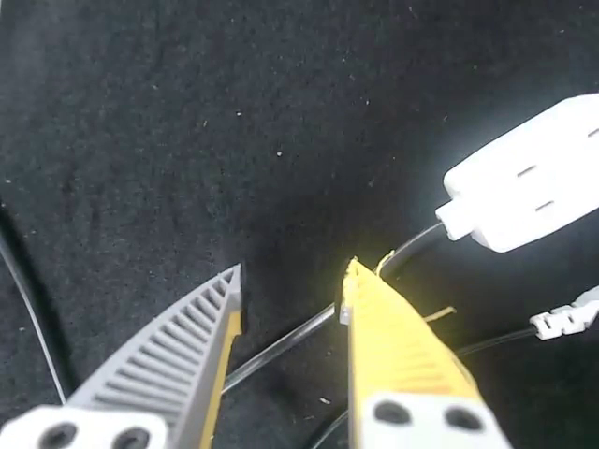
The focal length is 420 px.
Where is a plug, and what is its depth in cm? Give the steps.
Location: (531, 181)
Edges: (506, 134), (559, 228)
Apparent span = sqrt((559 - 506)^2 + (228 - 134)^2) = 108 px
Actual span: about 3.2 cm
Distance from the camera = focal length * actual span / apparent span = 420 * 3.2 / 108 = 12.4 cm
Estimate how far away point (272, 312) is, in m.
0.143
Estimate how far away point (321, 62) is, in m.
0.136
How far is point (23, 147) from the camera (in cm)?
13.5
